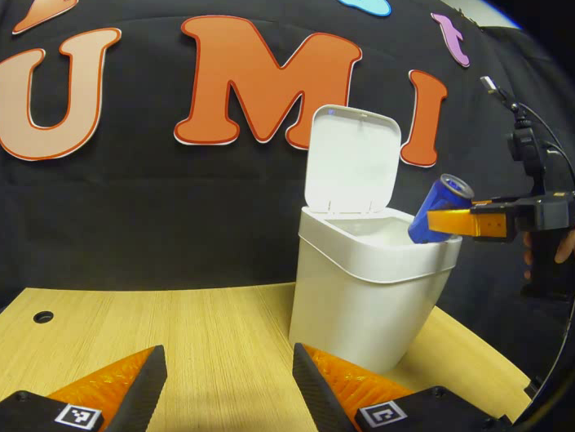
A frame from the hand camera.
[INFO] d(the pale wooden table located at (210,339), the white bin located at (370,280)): 14.0 inches.
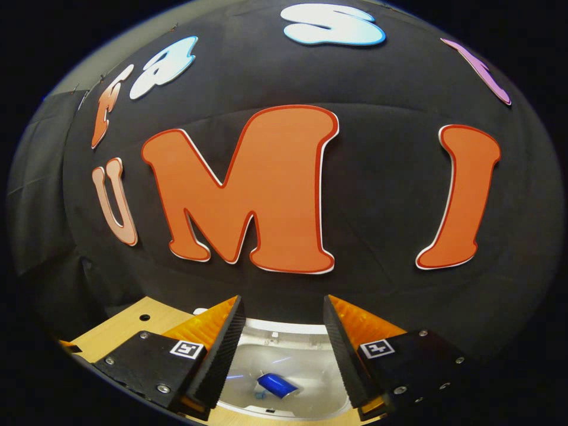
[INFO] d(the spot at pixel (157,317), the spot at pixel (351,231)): 32.0 inches.
